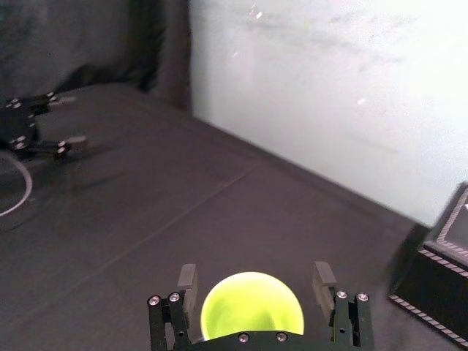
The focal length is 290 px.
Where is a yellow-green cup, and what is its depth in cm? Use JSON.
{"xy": [251, 301], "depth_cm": 21.5}
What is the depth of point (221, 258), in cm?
34.5
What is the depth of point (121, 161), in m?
0.509
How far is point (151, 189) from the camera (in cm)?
44.6
